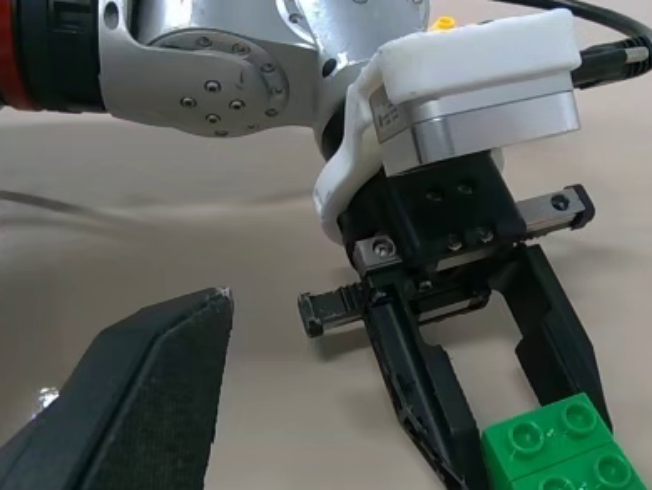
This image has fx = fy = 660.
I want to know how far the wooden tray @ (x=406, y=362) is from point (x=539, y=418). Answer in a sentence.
I can't tell, because I don't see any wooden tray.
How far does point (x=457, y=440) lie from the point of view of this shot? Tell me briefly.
Depth: 177 millimetres.
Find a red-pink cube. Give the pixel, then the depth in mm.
I don't see a red-pink cube.
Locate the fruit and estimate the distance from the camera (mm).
I don't see the fruit anywhere in the frame.
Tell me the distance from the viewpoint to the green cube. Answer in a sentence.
That's 162 millimetres.
